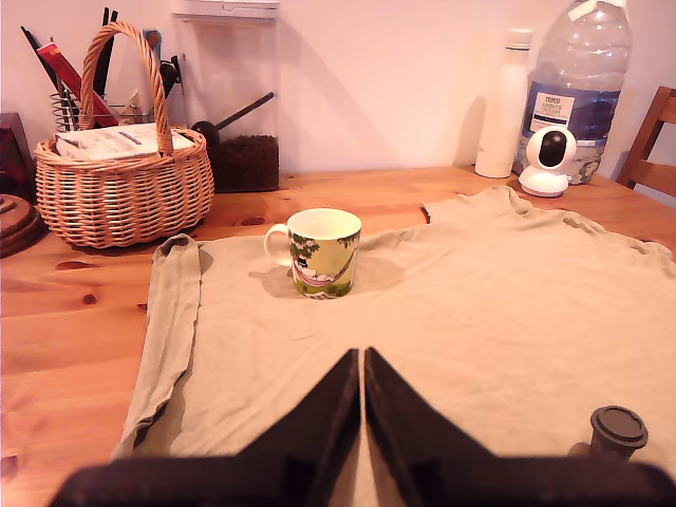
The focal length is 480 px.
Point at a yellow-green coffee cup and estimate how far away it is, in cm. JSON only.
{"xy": [323, 251], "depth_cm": 50.0}
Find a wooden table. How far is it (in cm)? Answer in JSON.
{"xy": [63, 316], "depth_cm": 49.1}
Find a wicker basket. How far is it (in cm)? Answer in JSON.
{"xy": [126, 179], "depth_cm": 56.6}
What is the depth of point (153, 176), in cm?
58.9
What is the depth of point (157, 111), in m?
0.578
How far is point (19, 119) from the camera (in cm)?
77.2
